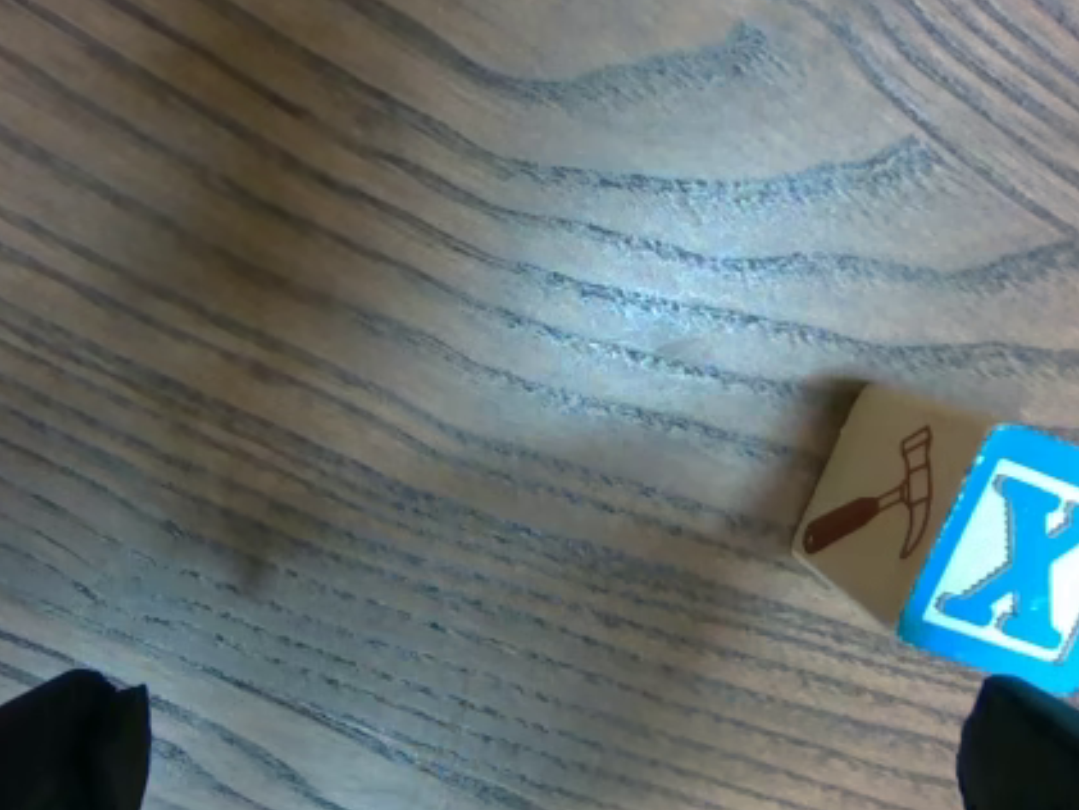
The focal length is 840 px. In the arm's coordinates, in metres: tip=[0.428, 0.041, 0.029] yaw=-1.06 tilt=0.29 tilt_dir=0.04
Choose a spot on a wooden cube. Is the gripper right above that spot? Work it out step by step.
Wooden cube: pixel (985, 531)
Where the gripper would land: (485, 597)
Offset right in the image ~ 0.061 m
Offset up in the image ~ 0.019 m
Image right, in the arm's axes = (cos(yaw), sin(yaw)) = (cos(-1.06), sin(-1.06)) = (0.489, -0.872)
Image up, in the arm's axes = (-sin(yaw), cos(yaw)) = (0.872, 0.489)
Move = offset right * image right + offset up * image up = 0.061 * (0.489, -0.872) + 0.019 * (0.872, 0.489) = (0.046, -0.044) m
Goal = tip + move = (0.428, 0.041) + (0.046, -0.044) = (0.474, -0.003) m
Length of the move = sqrt(0.046**2 + (-0.044)**2) = 0.064 m
Lined up (within 0.02 m)? 0.064 >= 0.02, so no
